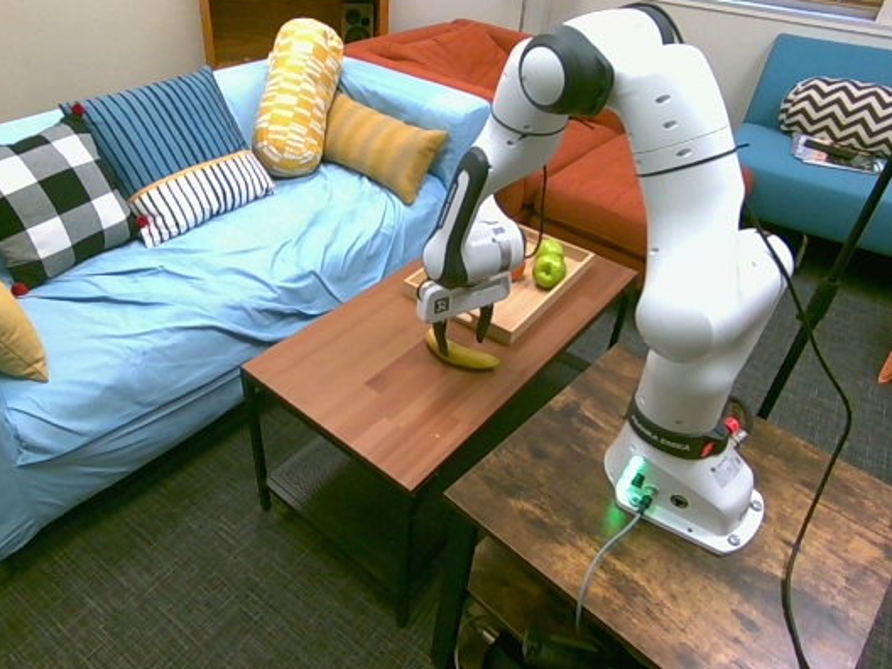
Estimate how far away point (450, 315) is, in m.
1.287
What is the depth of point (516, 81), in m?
0.921
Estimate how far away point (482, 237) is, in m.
1.110
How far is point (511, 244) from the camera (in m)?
1.122
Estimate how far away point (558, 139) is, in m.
0.972
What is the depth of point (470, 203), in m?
1.019
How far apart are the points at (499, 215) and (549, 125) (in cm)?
23.8
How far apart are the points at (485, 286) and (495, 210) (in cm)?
19.2
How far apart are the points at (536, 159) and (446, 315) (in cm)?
39.8
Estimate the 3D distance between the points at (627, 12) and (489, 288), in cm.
59.7
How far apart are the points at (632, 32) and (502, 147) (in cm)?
23.4
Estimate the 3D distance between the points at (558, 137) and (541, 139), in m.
0.031
